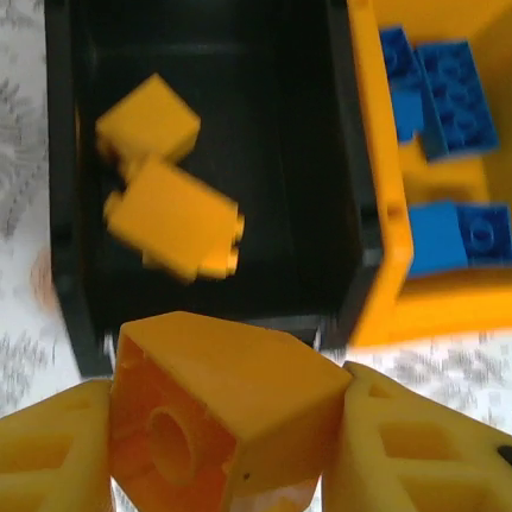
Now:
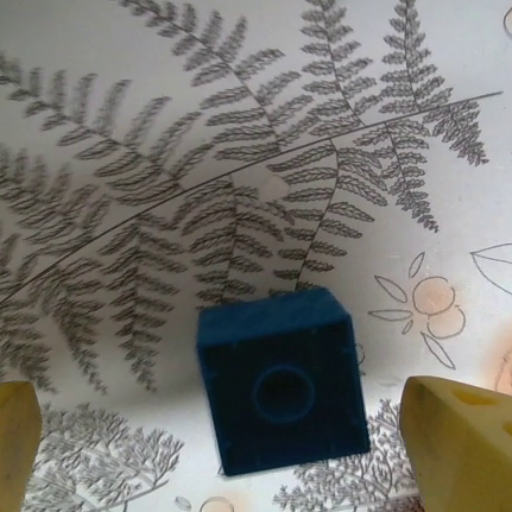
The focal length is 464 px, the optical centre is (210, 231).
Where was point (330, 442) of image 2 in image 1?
moved
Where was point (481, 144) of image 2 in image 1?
out of view
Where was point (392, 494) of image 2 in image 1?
out of view
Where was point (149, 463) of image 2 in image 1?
out of view
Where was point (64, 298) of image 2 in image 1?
out of view
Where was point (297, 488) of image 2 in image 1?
out of view
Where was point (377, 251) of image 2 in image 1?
out of view
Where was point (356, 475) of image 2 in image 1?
out of view
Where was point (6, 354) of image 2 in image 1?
out of view
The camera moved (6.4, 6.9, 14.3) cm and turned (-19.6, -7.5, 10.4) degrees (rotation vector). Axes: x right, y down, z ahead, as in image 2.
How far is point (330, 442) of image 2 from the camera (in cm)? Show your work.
Same point in image 1: it moved, so can't triangulate
Depth ≈ 9.7 cm
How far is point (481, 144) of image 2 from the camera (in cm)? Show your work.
Same point in image 1: out of view, so can't triangulate
Depth ≈ 10.9 cm
